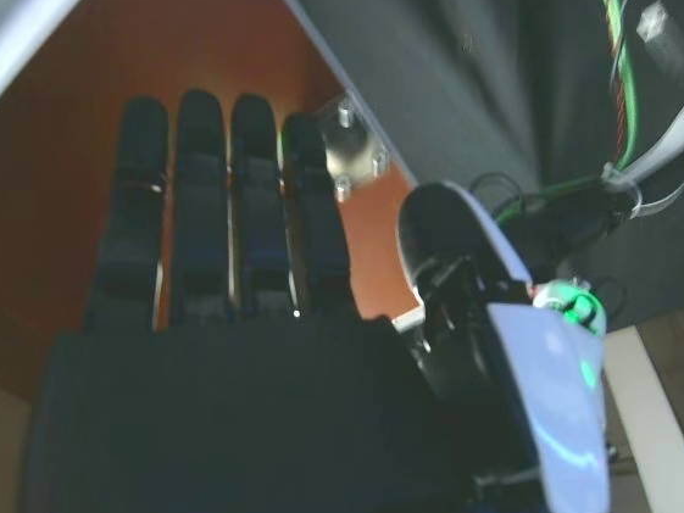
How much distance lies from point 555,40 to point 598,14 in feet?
0.23

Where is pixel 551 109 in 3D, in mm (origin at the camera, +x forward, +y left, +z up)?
(648, -353, 249)

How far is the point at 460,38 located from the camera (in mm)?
604

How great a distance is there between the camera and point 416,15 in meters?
0.60

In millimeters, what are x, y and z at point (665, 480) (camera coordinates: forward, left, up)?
(1319, -1194, -827)

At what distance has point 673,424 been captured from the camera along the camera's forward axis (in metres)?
1.41

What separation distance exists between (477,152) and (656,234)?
410mm

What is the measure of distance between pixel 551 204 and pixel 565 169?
1.338 feet

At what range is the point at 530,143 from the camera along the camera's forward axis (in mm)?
681

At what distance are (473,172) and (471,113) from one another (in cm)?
10.9

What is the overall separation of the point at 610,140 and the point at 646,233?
218mm

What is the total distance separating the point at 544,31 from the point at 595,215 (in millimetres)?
390

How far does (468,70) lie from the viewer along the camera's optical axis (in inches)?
24.65

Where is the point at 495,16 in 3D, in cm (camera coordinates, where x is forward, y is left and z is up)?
(58.2, -23.2, 36.4)

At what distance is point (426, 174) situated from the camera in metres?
0.75

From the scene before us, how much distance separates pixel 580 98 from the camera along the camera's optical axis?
2.093 feet

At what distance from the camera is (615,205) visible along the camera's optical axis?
1.201ft

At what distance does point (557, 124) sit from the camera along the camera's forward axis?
2.170 ft
